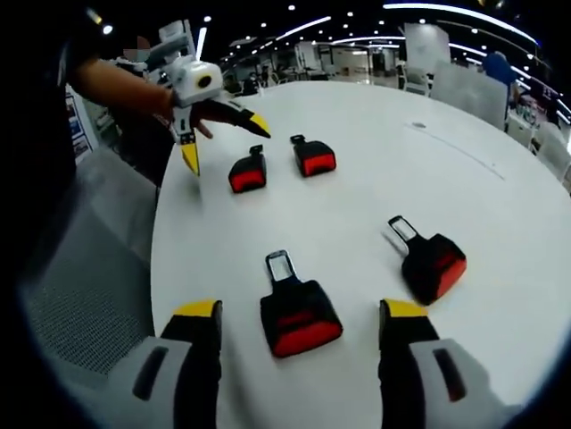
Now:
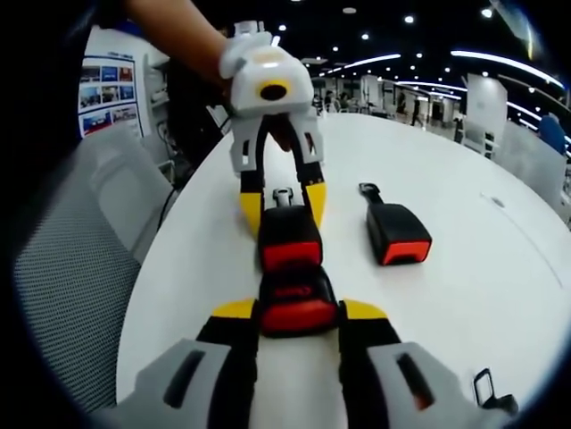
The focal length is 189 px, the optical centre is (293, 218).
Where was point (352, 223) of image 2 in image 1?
[286, 160]
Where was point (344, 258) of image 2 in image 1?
[282, 180]
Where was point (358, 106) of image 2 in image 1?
[296, 74]
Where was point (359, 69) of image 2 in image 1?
[290, 38]
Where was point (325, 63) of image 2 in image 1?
[255, 41]
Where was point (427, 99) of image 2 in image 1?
[366, 52]
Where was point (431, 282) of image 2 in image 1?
[345, 179]
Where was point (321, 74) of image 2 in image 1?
[254, 52]
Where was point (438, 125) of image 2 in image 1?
[381, 75]
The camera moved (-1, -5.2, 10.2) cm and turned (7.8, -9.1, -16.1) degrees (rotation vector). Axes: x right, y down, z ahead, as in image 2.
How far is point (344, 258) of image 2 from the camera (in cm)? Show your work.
In image 1: (282, 180)
Lens distortion: small
Without the rotation = (282, 180) rotated by (-7.8, 9.1, 16.1) degrees = (319, 208)
Shift in y = 208 - 258 = -50 px
Pixels from centre = 208 - 218 = -10 px
Depth = (focal length * move down - pixels from centre * move ahead) / shift = (189 * (-5.2) - (-10) * 10.2) / (-50) = (-982.8 - (-102)) / (-50) = -880.8 / (-50) = 17.6 cm
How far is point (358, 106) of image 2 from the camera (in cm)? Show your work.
In image 1: (296, 74)
Lens distortion: too large to triangulate
Depth: about 472.1 cm
